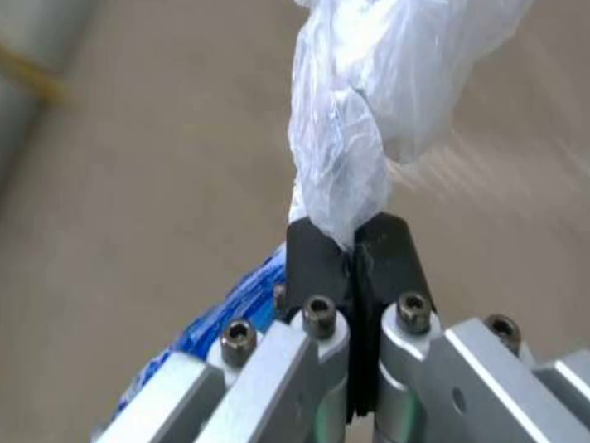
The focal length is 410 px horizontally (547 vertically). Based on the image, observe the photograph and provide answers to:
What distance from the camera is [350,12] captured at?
10.5 cm

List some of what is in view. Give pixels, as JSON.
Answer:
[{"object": "blue scrap", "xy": [219, 326]}]

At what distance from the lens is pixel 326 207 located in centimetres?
10.6

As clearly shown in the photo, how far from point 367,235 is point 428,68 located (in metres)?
0.035

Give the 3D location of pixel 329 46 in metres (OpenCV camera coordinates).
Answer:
(0.009, -0.035, 0.108)

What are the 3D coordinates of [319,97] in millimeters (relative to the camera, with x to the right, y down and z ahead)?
(6, -24, 105)

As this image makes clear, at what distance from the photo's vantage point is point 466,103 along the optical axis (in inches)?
16.83

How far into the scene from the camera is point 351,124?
0.102 m

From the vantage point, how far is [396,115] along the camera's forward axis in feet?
0.337

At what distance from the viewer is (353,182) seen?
0.104m

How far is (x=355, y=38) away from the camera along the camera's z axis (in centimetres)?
10.3

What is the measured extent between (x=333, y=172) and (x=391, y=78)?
23mm

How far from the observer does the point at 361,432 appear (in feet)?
1.288
